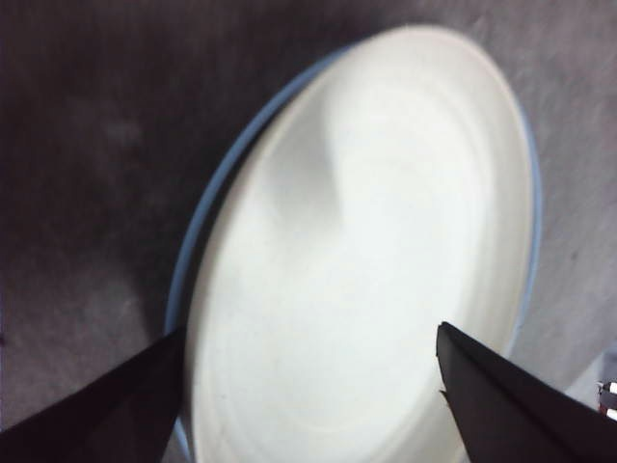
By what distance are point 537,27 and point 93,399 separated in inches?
10.50

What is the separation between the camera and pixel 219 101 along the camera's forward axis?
0.486 ft

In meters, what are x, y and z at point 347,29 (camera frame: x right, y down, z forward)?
(0.012, -0.078, 0.169)

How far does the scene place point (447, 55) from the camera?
0.176m

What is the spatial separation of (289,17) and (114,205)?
0.289 feet

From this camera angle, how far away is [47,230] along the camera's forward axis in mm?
128

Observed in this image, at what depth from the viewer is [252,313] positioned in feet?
0.495

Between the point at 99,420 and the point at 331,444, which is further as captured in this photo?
the point at 331,444

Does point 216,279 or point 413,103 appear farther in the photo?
point 413,103

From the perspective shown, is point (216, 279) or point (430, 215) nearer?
point (216, 279)

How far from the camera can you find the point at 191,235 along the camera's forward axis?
0.503 feet

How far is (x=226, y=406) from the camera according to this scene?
14.6 cm

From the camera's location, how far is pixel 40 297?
0.429ft

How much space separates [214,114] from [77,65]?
42 millimetres

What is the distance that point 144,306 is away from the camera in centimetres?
14.9

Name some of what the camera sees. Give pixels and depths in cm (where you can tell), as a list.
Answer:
- blue plate [207,222]
- white plate [367,259]: 18.8 cm

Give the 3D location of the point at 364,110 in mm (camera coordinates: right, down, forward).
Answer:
(18, -45, 161)

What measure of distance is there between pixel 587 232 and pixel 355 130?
0.842 ft
